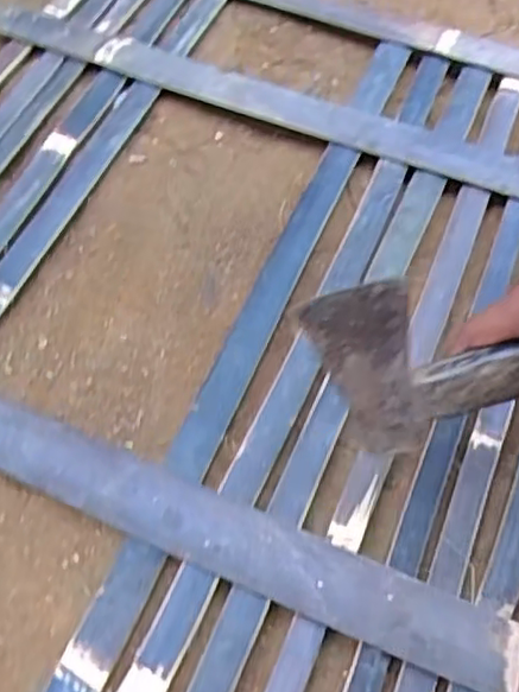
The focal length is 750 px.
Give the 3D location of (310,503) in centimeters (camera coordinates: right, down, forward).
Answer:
(3.7, 11.5, 56.0)

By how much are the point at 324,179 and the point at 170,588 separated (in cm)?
38.1

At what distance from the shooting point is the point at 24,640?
52.9 cm

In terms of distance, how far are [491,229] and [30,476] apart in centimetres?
45.4

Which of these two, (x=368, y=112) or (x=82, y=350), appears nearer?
(x=82, y=350)

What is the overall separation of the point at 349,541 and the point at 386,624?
60 mm

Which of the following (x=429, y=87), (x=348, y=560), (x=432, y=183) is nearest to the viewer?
(x=348, y=560)

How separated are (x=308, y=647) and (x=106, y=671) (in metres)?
0.134

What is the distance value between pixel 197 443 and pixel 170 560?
0.287 ft

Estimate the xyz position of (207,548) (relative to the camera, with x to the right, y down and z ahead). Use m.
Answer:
(-0.036, 0.140, 0.530)

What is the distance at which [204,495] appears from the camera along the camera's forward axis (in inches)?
21.41

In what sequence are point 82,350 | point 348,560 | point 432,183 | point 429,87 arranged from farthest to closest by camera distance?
point 429,87, point 432,183, point 82,350, point 348,560

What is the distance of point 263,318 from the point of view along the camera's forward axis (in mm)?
631

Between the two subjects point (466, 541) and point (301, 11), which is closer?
point (466, 541)

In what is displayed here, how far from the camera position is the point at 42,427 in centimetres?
56.7

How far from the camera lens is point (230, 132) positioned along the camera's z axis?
74.4cm

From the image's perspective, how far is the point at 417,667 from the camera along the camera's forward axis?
50.8cm

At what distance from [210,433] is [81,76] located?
42.3 cm

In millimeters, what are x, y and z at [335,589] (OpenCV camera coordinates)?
(50, 162, 515)

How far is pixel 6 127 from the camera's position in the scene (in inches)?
28.99

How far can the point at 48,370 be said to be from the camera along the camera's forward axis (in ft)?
2.043

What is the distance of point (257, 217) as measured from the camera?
2.274 ft

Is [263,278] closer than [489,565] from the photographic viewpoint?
No
